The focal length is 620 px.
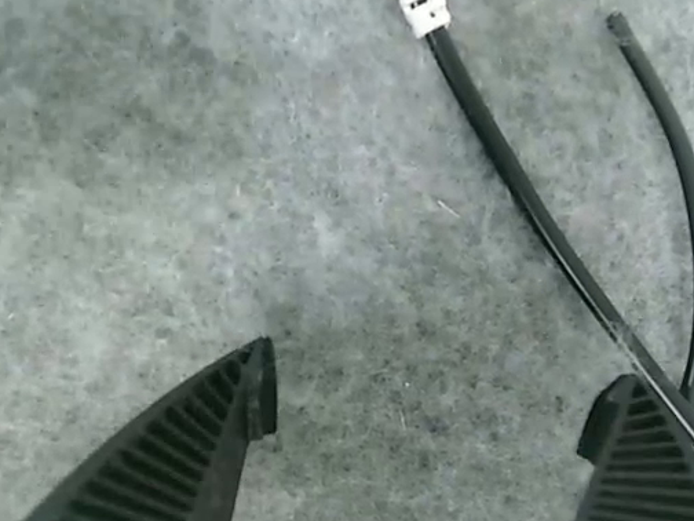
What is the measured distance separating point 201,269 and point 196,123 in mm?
32

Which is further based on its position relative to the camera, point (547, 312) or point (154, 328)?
point (547, 312)

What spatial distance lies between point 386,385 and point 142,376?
0.056m

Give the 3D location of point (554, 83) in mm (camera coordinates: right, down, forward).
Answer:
(52, -44, 160)

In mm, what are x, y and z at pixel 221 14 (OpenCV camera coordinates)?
(-28, -55, 137)

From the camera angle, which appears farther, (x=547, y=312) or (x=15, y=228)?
(x=547, y=312)

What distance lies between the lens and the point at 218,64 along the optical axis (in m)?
0.137

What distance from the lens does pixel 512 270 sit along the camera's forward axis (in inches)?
6.20

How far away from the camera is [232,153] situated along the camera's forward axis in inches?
5.43

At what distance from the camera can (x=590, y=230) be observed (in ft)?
0.537

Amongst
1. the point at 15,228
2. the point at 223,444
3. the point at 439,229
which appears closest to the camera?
the point at 223,444

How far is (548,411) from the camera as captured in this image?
0.527 feet

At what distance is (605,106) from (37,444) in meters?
0.156

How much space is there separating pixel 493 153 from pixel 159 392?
96 millimetres

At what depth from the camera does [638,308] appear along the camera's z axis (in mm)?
168

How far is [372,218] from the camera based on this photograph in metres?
0.147

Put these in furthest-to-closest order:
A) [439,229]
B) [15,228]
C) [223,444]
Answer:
1. [439,229]
2. [15,228]
3. [223,444]

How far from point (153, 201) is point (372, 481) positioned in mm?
81

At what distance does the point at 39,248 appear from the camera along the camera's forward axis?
12.7cm

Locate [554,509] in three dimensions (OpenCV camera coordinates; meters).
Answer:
(0.051, 0.062, 0.161)

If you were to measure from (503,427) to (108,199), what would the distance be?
0.353 feet

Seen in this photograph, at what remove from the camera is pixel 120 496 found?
0.085 metres

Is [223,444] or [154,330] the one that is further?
[154,330]
